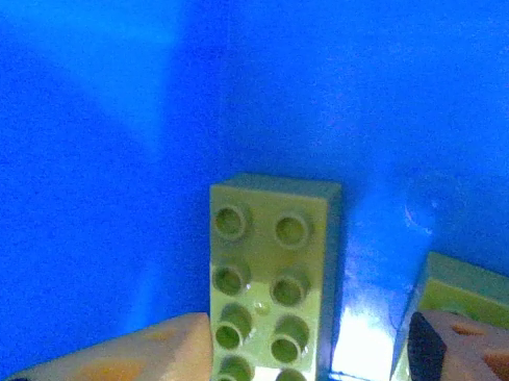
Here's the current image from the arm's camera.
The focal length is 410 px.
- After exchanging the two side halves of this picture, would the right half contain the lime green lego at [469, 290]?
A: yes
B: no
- B
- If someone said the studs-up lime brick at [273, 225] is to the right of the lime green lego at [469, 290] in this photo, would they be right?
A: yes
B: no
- B
